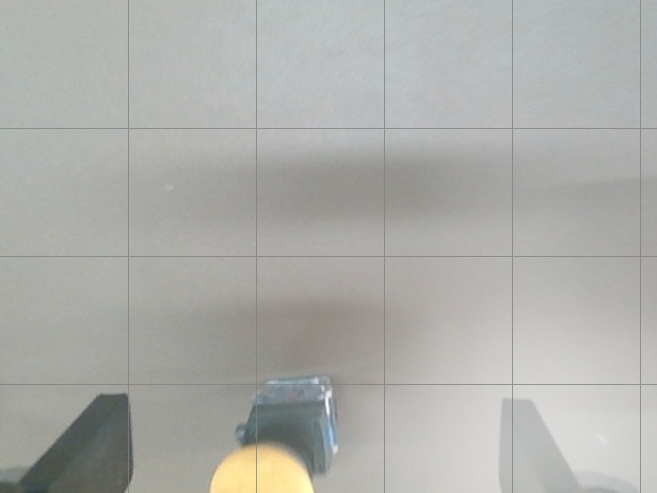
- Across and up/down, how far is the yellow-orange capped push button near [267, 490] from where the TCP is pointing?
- left by 2.3 centimeters; down by 5.4 centimeters
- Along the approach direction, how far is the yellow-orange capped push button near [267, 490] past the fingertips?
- about 5.2 centimeters
